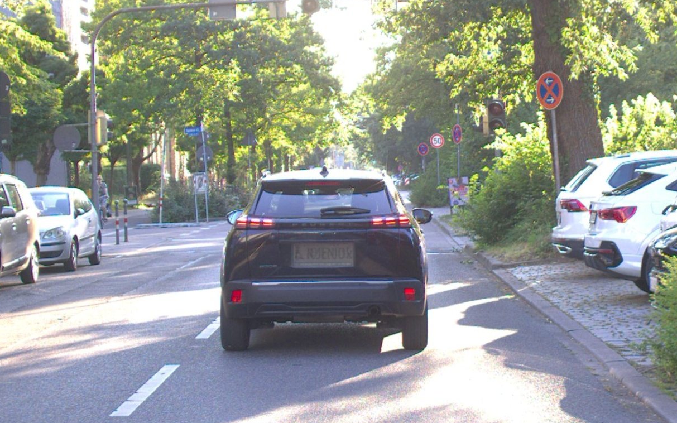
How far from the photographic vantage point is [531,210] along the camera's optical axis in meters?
35.3

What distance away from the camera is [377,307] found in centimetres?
1531

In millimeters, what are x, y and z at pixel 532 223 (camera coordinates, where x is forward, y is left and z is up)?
(35256, -3579, -218)

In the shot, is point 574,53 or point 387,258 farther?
point 574,53

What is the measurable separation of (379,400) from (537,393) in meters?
1.23

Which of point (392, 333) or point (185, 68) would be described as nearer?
point (392, 333)

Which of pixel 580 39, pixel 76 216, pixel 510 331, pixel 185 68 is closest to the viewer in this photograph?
pixel 510 331

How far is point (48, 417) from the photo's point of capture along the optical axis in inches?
477

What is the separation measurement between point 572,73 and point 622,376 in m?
15.7

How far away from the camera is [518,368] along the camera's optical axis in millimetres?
14878

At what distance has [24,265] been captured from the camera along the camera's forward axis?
27.4m

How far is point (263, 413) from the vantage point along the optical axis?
12121 mm

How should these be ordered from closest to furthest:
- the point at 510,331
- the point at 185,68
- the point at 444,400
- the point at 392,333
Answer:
the point at 444,400 < the point at 392,333 < the point at 510,331 < the point at 185,68

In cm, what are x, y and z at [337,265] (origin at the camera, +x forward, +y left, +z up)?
(1529, 1, -43)

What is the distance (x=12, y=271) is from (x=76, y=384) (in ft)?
42.2

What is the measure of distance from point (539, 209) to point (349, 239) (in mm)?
20000

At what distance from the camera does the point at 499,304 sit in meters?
22.0

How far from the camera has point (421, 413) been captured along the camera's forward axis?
12.2 metres

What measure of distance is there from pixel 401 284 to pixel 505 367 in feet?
3.47

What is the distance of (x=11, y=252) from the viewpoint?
2645 cm

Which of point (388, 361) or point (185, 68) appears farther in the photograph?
point (185, 68)

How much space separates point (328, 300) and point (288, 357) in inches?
32.2

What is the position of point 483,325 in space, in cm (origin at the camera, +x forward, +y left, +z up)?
(1908, -144, -113)
